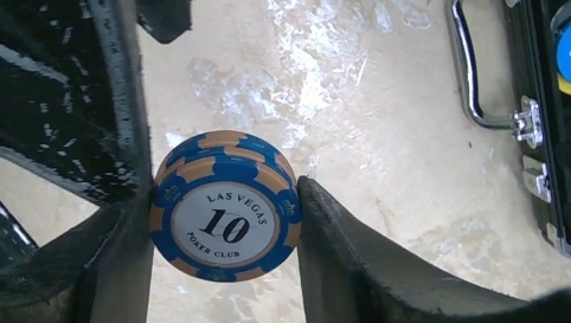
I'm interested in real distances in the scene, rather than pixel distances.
A straight line from pixel (243,36) to pixel (185,269) would be 0.243 meters long.
The estimated depth of pixel (547,26) from the camera is 0.326 meters.
Seen from the camera, pixel (97,39) lies at a depth of 0.075 meters.
Looking through the camera, pixel (290,96) is about 0.368 meters away.
In this photo, of pixel (319,159) and pixel (185,269), the more distant one is pixel (319,159).
Relative to the camera, pixel (474,178) sits at a depth of 0.397 meters.
The camera sees pixel (243,36) at a depth of 0.353 meters.
The distance from pixel (97,39) to pixel (474,178) is 0.364 meters.
